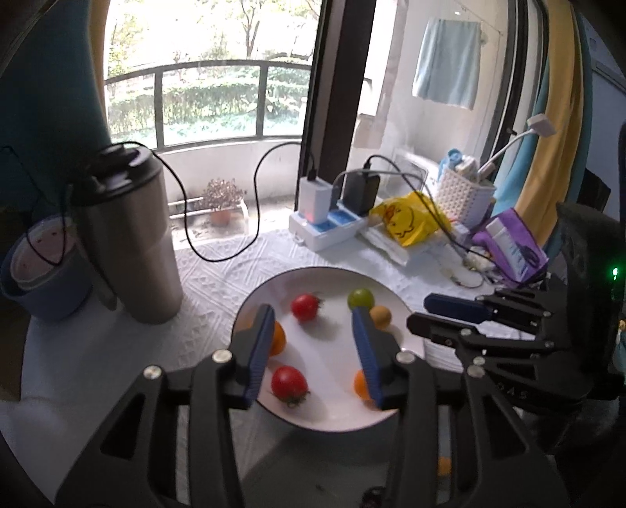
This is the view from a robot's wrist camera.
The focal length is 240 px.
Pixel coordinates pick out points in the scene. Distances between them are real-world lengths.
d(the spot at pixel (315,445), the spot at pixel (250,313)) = 13 centimetres
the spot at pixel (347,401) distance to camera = 17 centimetres
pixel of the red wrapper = no red wrapper visible
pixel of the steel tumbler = (129,242)
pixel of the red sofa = not in frame
